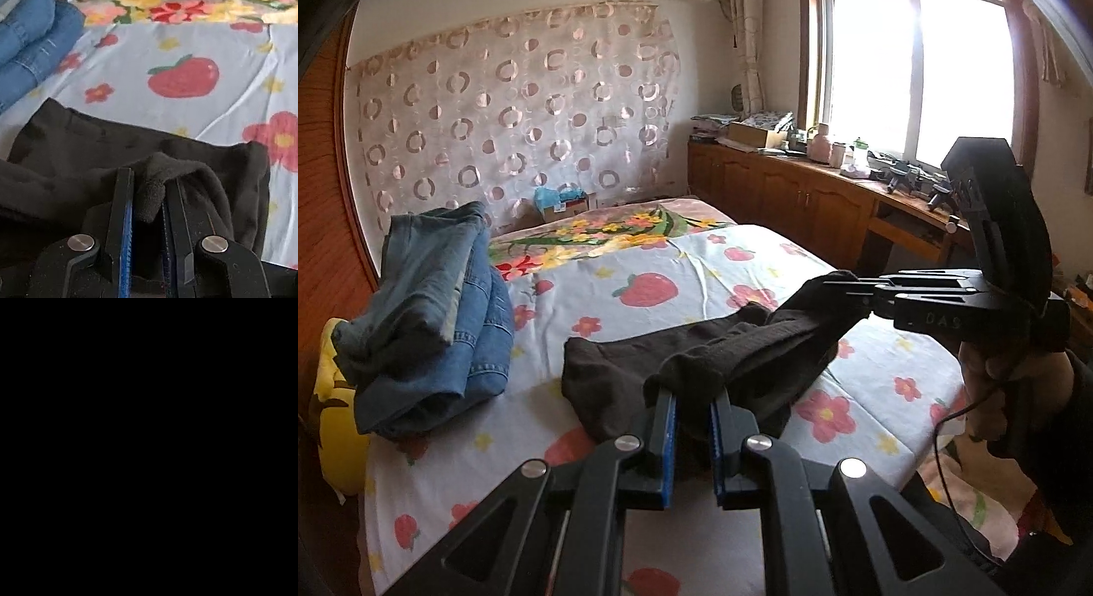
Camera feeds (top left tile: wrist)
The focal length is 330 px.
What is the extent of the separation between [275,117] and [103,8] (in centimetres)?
107.0

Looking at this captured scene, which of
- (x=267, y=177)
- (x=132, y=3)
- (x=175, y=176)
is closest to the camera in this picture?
(x=175, y=176)

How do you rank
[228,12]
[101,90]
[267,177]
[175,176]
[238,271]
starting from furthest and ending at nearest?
[228,12]
[101,90]
[267,177]
[175,176]
[238,271]

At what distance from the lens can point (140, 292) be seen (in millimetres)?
200

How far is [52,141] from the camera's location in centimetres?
29.0

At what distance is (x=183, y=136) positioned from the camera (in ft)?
0.931

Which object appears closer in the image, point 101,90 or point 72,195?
point 72,195

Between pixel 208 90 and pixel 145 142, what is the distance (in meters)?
0.091

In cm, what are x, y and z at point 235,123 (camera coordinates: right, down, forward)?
(7.6, -2.1, 28.7)

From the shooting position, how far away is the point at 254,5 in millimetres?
1011

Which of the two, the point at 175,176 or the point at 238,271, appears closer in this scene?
the point at 238,271

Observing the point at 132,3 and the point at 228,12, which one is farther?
the point at 132,3

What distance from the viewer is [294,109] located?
0.923ft

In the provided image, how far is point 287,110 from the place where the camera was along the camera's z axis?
0.927 feet

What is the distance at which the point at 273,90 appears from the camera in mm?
304

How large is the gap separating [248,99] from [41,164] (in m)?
0.195

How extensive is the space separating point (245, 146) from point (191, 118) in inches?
2.98

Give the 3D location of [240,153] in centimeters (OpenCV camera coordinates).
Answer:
(6.7, 0.5, 24.0)

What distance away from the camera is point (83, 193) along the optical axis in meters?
0.128

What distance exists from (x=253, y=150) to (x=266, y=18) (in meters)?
0.866

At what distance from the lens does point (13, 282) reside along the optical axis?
0.235 ft

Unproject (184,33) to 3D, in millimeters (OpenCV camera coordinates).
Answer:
(47, -150, 415)

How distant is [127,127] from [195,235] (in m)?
0.221
